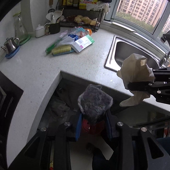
Prompt: distance camera the box at 84,43
Answer in a sentence.
Response: The box at 84,43 has a depth from the camera of 33.8 cm.

Prompt: How far is the point at 128,83 from me, looking through this camera? Use a full sentence.
Response: The distance between the camera and the point at 128,83 comes out to 14.3 cm.

Prompt: Assess if the point at 44,92 is at a larger distance from the camera than the white speckled counter at 39,68. Return a boolean.
Response: false

Prompt: Could you tell me how far apart the white speckled counter at 39,68 and the point at 44,92 really are? Answer in a sentence.
Response: The actual distance between the white speckled counter at 39,68 and the point at 44,92 is close to 11.1 cm.

Prompt: Quick one: depth of the point at 77,145? Answer in a sentence.
Response: From where the picture was taken, the point at 77,145 is about 72.0 cm away.

Prompt: The point at 144,29 is how far from the box at 84,43? Answer in a sentence.
Response: Measured in 3D, the distance from the box at 84,43 to the point at 144,29 is 68.0 cm.

Prompt: Tell me how far into the scene the point at 147,68 sits, measured from the camera. Answer in a sentence.
Response: The point at 147,68 lies at roughly 10.2 cm from the camera.

Prompt: i need the depth for the point at 59,45
Answer in a sentence.
Response: Looking through the camera, the point at 59,45 is about 30.6 cm away.

